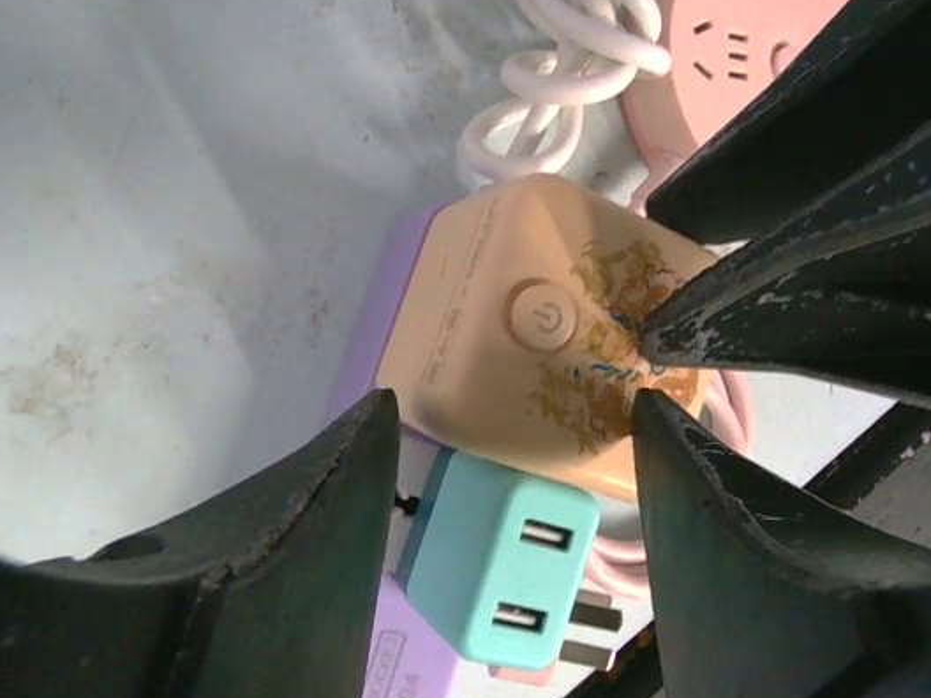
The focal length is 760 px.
- gap between jaw tips and the teal adapter located at (503,524)? (Unit: millimeters)
- 26 millimetres
- how far sideways is the purple power strip located at (409,661) from the tool tip
(Unit: millimeters)
- 27 millimetres to the left
- The beige cube adapter located at (513,371): nearer than 20 millimetres to the end effector's fingertips? Yes or no?
- yes
